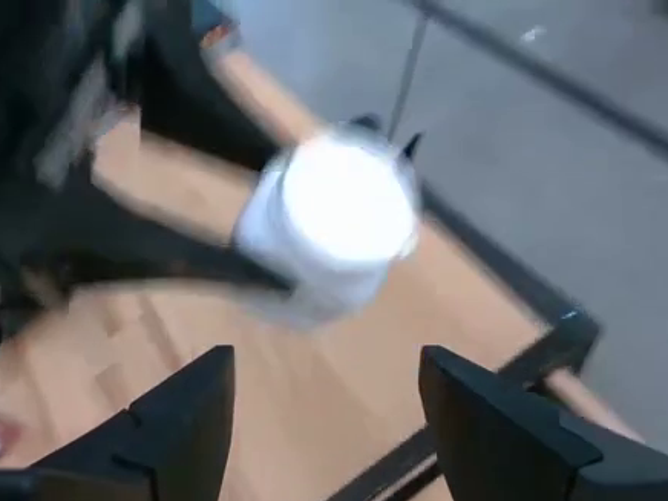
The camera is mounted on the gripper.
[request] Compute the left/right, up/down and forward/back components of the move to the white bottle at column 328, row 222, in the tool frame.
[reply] 0.1 centimeters right, 2.1 centimeters up, 3.8 centimeters forward
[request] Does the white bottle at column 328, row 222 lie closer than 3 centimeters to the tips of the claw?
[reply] No
